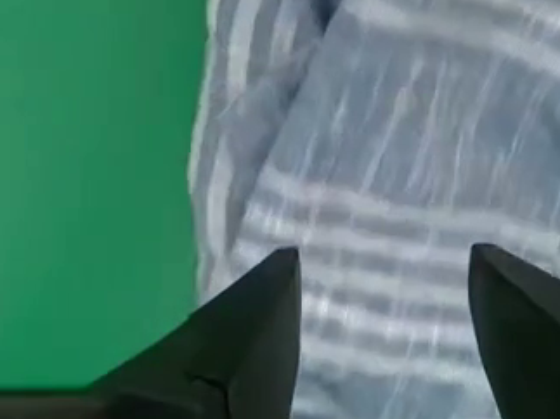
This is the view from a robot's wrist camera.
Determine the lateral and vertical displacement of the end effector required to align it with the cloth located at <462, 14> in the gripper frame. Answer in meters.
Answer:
0.037 m to the right, then 0.043 m up.
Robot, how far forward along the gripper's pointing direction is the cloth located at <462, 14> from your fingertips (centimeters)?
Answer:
11.4 cm.
